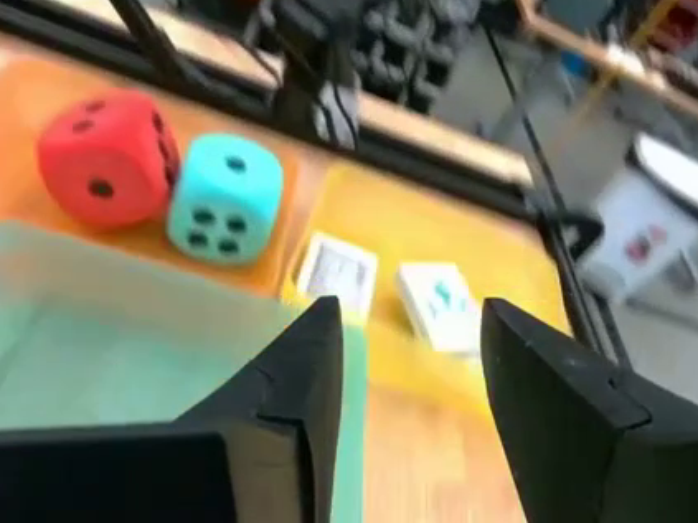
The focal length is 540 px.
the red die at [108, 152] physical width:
97 millimetres
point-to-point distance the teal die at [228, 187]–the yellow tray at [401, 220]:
209 millimetres
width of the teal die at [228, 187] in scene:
78 millimetres
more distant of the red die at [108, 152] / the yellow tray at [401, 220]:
the yellow tray
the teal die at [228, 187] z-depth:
404 millimetres
